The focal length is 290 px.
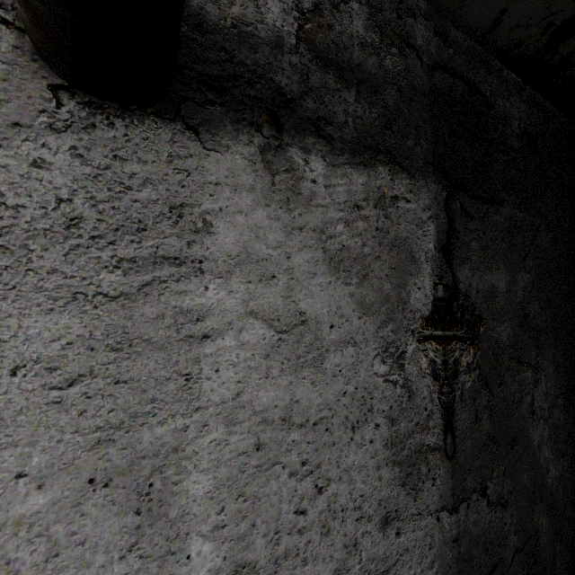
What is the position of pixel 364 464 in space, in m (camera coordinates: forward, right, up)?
(1.71, 0.46, -1.06)

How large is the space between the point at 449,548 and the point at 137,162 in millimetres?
3028

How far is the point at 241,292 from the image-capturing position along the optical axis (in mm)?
1490

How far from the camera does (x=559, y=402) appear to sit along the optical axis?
2910 millimetres

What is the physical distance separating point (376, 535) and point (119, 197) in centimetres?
230

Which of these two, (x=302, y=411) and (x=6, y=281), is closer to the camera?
(x=6, y=281)

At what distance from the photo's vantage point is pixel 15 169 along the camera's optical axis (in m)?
1.12

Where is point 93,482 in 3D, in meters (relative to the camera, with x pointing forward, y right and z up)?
(1.12, -0.75, -0.76)

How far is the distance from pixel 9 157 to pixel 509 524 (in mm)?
3905

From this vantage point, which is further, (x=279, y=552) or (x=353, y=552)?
(x=353, y=552)

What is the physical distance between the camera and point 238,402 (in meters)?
1.41

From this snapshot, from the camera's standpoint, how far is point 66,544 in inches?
41.7

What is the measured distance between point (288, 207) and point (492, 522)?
2.80 m

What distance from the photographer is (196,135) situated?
148cm

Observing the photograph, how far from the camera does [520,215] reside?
3.02 meters

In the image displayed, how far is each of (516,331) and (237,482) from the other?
9.11ft

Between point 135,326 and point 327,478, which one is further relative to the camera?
point 327,478

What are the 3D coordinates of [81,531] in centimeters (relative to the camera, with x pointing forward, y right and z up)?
(108, -78, -92)

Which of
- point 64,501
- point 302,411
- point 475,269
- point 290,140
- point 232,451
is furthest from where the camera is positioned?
point 475,269

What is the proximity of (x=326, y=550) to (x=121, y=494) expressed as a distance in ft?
3.64

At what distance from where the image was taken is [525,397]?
2.62 meters

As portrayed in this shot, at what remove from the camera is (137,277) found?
1.28 metres

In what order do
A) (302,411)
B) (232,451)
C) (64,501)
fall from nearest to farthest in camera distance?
(64,501), (232,451), (302,411)
